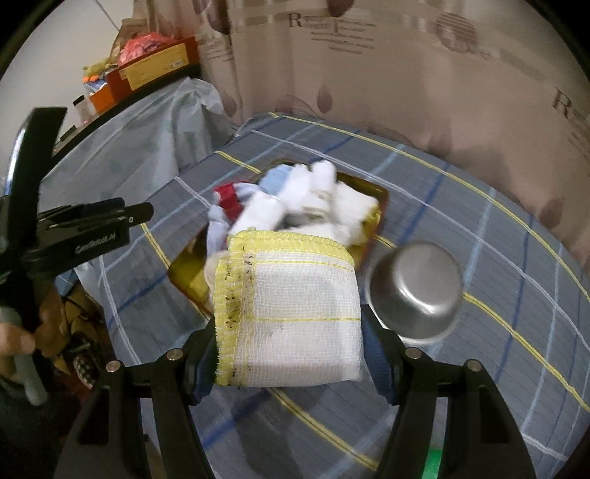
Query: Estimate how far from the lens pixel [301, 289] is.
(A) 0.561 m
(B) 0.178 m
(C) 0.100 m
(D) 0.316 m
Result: (C) 0.100 m
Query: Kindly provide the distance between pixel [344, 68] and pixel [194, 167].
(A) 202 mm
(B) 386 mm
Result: (B) 386 mm
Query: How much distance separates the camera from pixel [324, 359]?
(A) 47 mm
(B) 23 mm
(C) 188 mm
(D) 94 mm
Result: (D) 94 mm
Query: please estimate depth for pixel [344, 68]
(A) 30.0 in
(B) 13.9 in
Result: (B) 13.9 in
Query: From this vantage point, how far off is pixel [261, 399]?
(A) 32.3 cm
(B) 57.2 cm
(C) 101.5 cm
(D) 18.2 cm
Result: (D) 18.2 cm
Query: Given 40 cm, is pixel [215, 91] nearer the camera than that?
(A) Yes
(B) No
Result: (B) No
